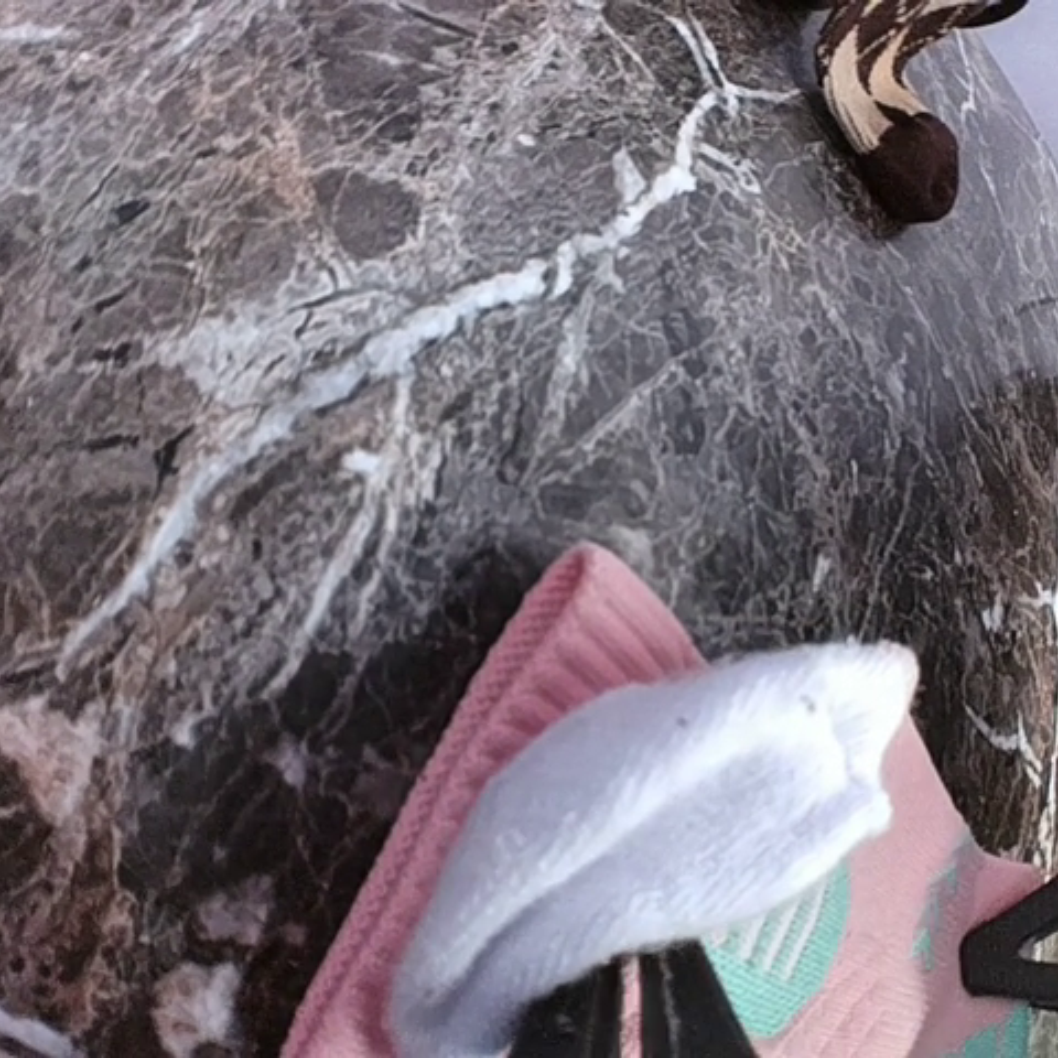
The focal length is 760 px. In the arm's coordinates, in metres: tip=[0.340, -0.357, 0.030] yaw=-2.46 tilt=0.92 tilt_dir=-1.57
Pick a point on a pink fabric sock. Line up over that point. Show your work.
Pink fabric sock: at (589, 633)
Going straight down, the gripper lands at: (559, 905)
Offset right in the image ≈ -0.002 m
Offset up in the image ≈ 0.040 m
Image right, in the arm's axes = (cos(yaw), sin(yaw)) = (cos(-2.46), sin(-2.46)) = (-0.777, -0.630)
Image up, in the arm's axes = (-sin(yaw), cos(yaw)) = (0.630, -0.777)
Move = offset right × image right + offset up × image up = -0.002 × (-0.777, -0.630) + 0.040 × (0.630, -0.777) = (0.027, -0.030) m
Target = tip + move = (0.340, -0.357) + (0.027, -0.030) = (0.367, -0.387) m
Distance to move = √(0.027² + (-0.030)²) = 0.040 m
Lined up before moving (within 0.02 m)? 0.040 ≥ 0.02, so no
